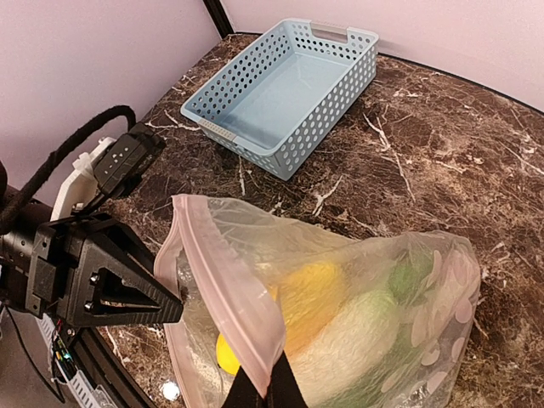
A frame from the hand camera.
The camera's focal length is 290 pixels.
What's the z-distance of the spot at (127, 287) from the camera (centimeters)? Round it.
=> 20 cm
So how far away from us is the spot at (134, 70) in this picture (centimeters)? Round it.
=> 59 cm
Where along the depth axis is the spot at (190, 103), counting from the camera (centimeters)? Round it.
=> 45 cm
